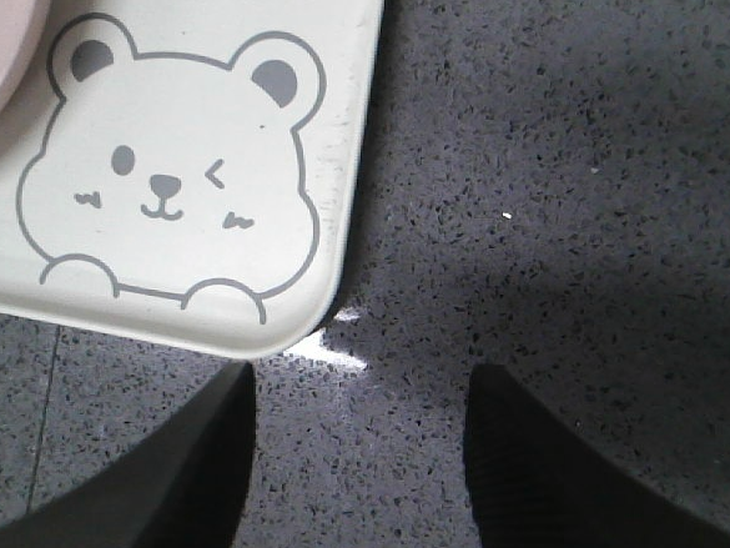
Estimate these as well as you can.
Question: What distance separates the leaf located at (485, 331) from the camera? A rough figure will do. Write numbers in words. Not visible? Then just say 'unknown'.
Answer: unknown

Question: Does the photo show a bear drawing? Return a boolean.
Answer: True

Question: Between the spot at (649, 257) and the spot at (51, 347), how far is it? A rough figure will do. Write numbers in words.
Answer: Twenty-one centimetres

